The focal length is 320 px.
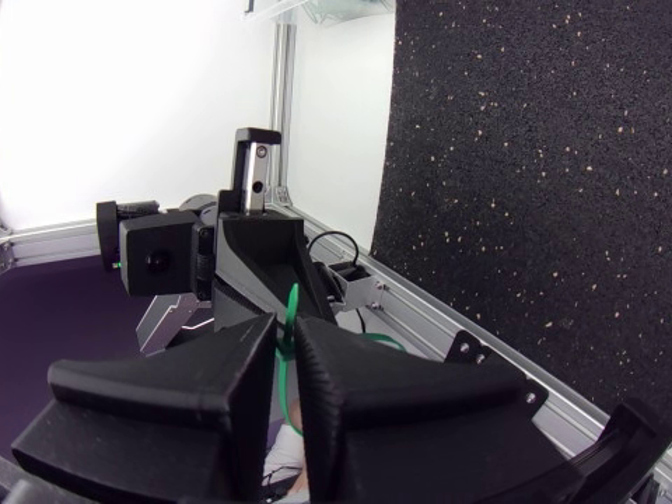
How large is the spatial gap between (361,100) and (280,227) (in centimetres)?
44.7

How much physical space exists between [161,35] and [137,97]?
15.4cm

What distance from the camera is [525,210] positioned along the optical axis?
325 millimetres

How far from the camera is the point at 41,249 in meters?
0.482

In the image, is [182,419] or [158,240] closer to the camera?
[182,419]

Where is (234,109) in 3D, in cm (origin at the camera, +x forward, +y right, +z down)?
(68.1, -23.6, -34.2)

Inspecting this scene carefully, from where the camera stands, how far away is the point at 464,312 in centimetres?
42.1

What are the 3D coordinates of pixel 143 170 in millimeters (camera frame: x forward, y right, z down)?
(609, -432, -185)

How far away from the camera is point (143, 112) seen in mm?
554

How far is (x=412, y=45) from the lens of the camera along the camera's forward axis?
0.393m

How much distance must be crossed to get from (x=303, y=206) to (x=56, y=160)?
59.8 centimetres

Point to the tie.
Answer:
[290,321]

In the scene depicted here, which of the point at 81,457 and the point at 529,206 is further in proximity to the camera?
the point at 529,206

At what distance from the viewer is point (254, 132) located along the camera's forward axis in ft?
0.518

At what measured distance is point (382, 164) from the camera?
1.705 ft

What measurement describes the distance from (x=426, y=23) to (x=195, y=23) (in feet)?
1.685

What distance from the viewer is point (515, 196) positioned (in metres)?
0.331

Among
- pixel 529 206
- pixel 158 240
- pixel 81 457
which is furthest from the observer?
pixel 529 206
